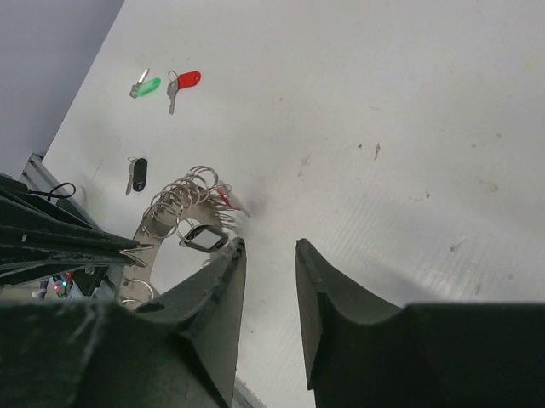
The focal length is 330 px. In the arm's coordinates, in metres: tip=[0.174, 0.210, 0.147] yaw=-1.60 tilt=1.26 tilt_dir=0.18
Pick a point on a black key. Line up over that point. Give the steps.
Black key: pixel (139, 174)
Going straight down, the gripper lands at: (364, 274)
Offset right in the picture ≈ -0.296 m
Offset up in the picture ≈ 0.149 m
Picture right, in the arm's axes = (cos(yaw), sin(yaw)) = (cos(-1.60), sin(-1.60)) = (-0.029, -1.000)
Picture up, in the arm's axes = (-sin(yaw), cos(yaw)) = (1.000, -0.029)
Move = offset right · picture right + offset up · picture up = -0.296 · (-0.029, -1.000) + 0.149 · (1.000, -0.029) = (0.158, 0.292) m
New position = tip + move = (0.174, 0.210) + (0.158, 0.292) = (0.332, 0.502) m
Length of the move = √(0.158² + 0.292²) = 0.332 m
Lined up already (within 0.02 m)? 0.332 ≥ 0.02, so no
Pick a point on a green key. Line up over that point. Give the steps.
Green key: pixel (147, 86)
Going straight down, the gripper lands at: (364, 274)
Offset right in the picture ≈ -0.306 m
Offset up in the picture ≈ 0.296 m
Picture right, in the arm's axes = (cos(yaw), sin(yaw)) = (cos(-1.60), sin(-1.60)) = (-0.029, -1.000)
Picture up, in the arm's axes = (-sin(yaw), cos(yaw)) = (1.000, -0.029)
Move = offset right · picture right + offset up · picture up = -0.306 · (-0.029, -1.000) + 0.296 · (1.000, -0.029) = (0.305, 0.297) m
New position = tip + move = (0.174, 0.210) + (0.305, 0.297) = (0.479, 0.507) m
Length of the move = √(0.305² + 0.297²) = 0.426 m
Lined up already (within 0.02 m)? 0.426 ≥ 0.02, so no
